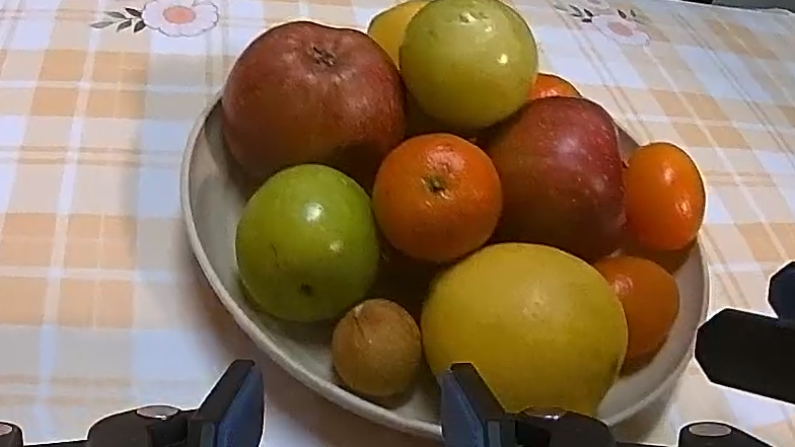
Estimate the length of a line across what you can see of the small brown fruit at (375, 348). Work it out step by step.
Real size ≈ 2.9 cm
Opposite edges: (337, 323), (421, 379)
Size in the image = √((421 − 337)² + (379 − 323)²) = 101 px
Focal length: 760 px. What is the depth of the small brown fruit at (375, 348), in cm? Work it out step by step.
Distance from the camera = focal length × real size / size in the image = 760 × 2.9 / 101 = 21.8 cm
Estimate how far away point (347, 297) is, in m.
0.23
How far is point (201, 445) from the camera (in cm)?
10.3
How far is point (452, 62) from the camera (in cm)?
24.4
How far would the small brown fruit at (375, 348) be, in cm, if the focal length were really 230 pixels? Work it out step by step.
Distance from the camera = focal length × real size / size in the image = 230 × 2.9 / 101 = 6.6 cm
